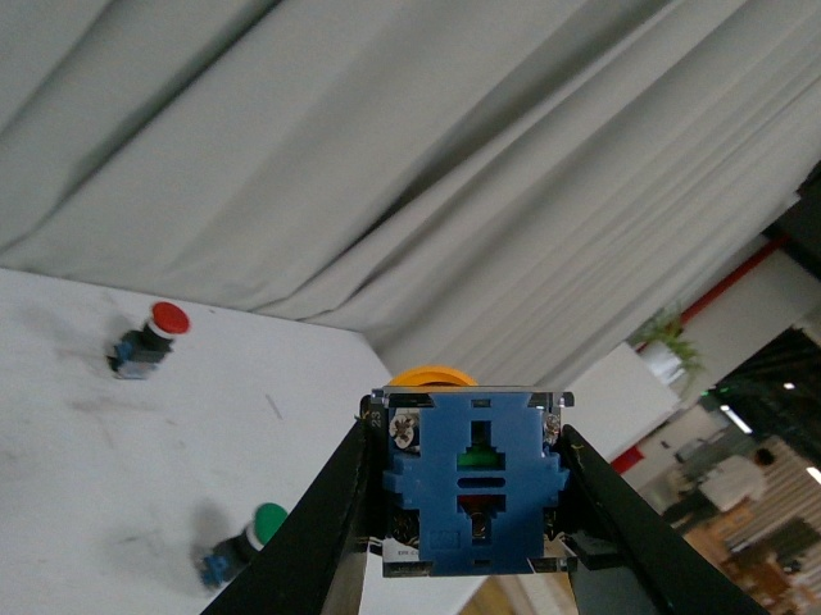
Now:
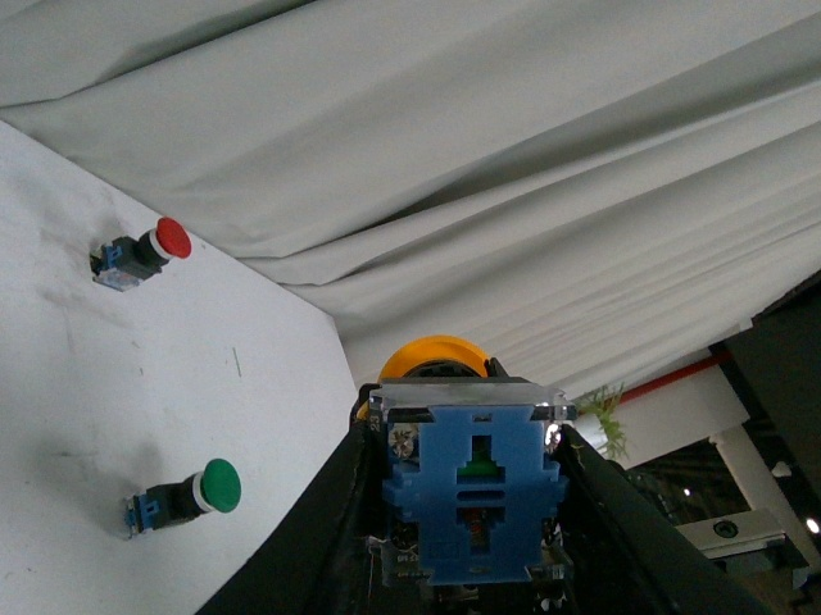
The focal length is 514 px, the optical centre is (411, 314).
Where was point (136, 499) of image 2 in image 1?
[206, 559]
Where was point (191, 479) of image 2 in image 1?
[247, 529]
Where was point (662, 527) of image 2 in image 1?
on the gripper
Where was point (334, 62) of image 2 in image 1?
[254, 109]
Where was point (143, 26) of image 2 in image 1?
[73, 144]
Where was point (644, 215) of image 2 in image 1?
[627, 134]
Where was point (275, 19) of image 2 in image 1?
[184, 94]
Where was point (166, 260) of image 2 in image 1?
[170, 340]
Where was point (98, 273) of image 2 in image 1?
[117, 370]
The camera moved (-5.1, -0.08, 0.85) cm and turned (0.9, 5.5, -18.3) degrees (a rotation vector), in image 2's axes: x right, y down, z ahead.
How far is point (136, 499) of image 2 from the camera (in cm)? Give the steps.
Match in image 1: (206, 559)
Lens distortion: small
Corrected for the turn = (206, 559) rotated by (-0.9, -5.5, 18.3) degrees = (72, 492)
Parallax in x = 72 - 136 = -64 px
Pixels from centre = 72 - 411 = -339 px
Depth = (focal length * move right - pixels from centre * move ahead) / parallax = (514 * (-5.1) - (-339) * 0.85) / (-64) = (-2621.4 - (-288.15)) / (-64) = -2333.25 / (-64) = 36.5 cm
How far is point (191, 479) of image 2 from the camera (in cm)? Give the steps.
Match in image 1: (247, 529)
Lens distortion: small
Corrected for the turn = (247, 529) rotated by (-0.9, -5.5, 18.3) degrees = (126, 474)
Parallax in x = 126 - 191 = -65 px
Pixels from centre = 126 - 411 = -285 px
Depth = (focal length * move right - pixels from centre * move ahead) / parallax = (514 * (-5.1) - (-285) * 0.85) / (-65) = (-2621.4 - (-242.25)) / (-65) = -2379.15 / (-65) = 36.6 cm
